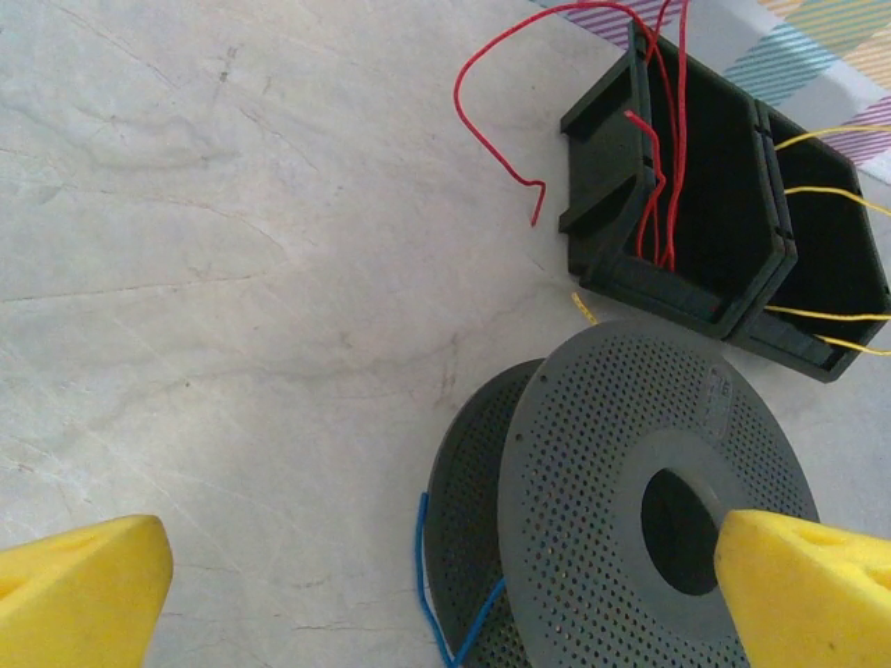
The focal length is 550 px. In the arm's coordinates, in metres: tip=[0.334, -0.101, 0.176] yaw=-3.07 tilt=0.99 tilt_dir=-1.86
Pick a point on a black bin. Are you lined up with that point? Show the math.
Black bin: pixel (731, 242)
Where the gripper would land, going straight down: (254, 570)
Error right in the picture ≈ 0.274 m
Error up in the picture ≈ 0.206 m
Picture right, in the arm's axes = (cos(yaw), sin(yaw)) = (cos(-3.07), sin(-3.07)) = (-0.997, -0.072)
Picture up, in the arm's axes = (-sin(yaw), cos(yaw)) = (0.072, -0.997)
Move = error right · picture right + error up · picture up = 0.274 · (-0.997, -0.072) + 0.206 · (0.072, -0.997) = (-0.258, -0.225) m
New position = tip + move = (0.334, -0.101) + (-0.258, -0.225) = (0.076, -0.326) m
Distance to move = √((-0.258)² + (-0.225)²) = 0.342 m
Lined up (within 0.02 m)? 0.342 ≥ 0.02, so no
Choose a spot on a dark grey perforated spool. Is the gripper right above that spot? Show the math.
Dark grey perforated spool: pixel (632, 411)
Where the gripper would land, going straight down: (254, 570)
Error right in the picture ≈ 0.144 m
Error up in the picture ≈ 0.067 m
Picture right, in the arm's axes = (cos(yaw), sin(yaw)) = (cos(-3.07), sin(-3.07)) = (-0.997, -0.072)
Picture up, in the arm's axes = (-sin(yaw), cos(yaw)) = (0.072, -0.997)
Move = error right · picture right + error up · picture up = 0.144 · (-0.997, -0.072) + 0.067 · (0.072, -0.997) = (-0.139, -0.077) m
New position = tip + move = (0.334, -0.101) + (-0.139, -0.077) = (0.195, -0.178) m
Distance to move = √((-0.139)² + (-0.077)²) = 0.159 m
Lined up (within 0.02 m)? 0.159 ≥ 0.02, so no
